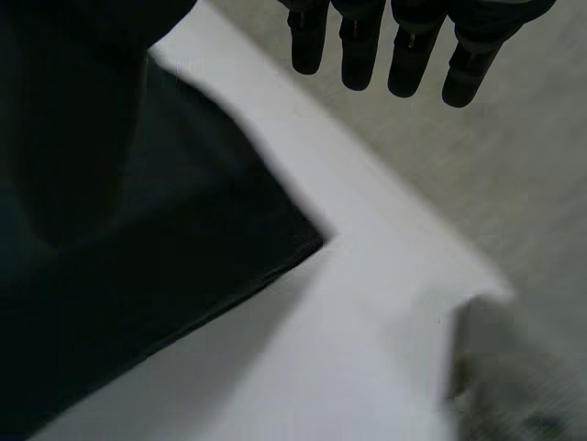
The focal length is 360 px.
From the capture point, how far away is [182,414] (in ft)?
0.564

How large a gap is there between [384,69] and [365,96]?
0.051m

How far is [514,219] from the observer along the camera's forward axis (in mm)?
588

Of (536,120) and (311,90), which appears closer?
(536,120)

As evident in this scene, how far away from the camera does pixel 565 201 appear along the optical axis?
55.2cm

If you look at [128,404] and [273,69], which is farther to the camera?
[273,69]

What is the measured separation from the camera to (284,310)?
0.262m

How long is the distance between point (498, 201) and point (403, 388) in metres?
0.424

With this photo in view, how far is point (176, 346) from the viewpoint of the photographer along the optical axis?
0.186 m

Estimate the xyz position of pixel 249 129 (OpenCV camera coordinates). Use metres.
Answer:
(-0.049, -0.104, 0.426)

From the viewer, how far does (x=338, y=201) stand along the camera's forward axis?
1.481 ft

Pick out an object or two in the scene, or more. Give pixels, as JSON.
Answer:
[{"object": "grey cloth", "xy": [514, 367]}, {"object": "garment", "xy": [182, 277]}]

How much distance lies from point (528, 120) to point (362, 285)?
1.313 feet

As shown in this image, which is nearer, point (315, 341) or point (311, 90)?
point (315, 341)

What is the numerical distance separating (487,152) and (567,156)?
107 millimetres

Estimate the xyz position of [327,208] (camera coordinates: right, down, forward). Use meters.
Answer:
(0.043, -0.011, 0.419)

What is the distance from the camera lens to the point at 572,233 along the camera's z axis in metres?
0.563

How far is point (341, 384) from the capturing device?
0.249m
